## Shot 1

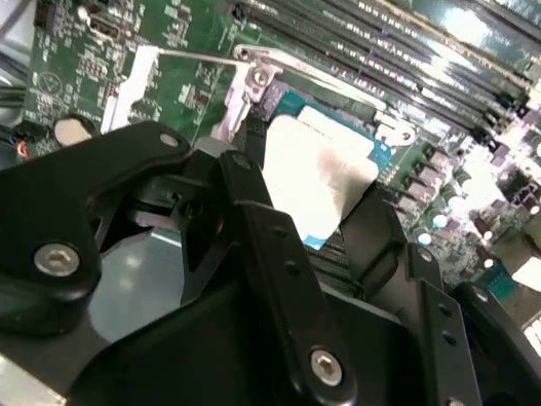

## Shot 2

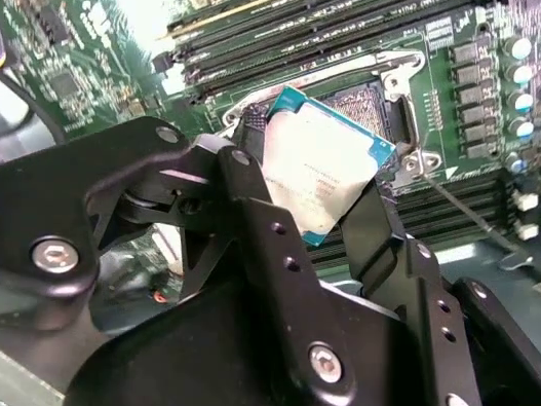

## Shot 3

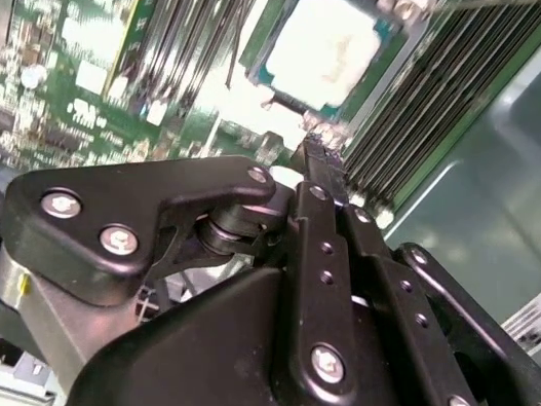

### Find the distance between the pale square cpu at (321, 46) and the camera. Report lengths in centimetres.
The depth is 18.7cm.

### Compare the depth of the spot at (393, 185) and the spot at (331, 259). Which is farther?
The spot at (393, 185) is deeper.

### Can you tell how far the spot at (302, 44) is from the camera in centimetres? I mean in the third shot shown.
Maybe 18.7cm.

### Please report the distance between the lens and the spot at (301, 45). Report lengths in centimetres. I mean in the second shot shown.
Close to 18.7cm.

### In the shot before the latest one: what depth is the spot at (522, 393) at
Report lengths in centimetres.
8.7cm from the camera.

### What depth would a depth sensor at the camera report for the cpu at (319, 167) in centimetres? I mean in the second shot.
The camera is 14.4cm from the cpu at (319, 167).

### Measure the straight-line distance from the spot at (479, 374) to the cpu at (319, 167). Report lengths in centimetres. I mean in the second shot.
It's about 7.9cm.

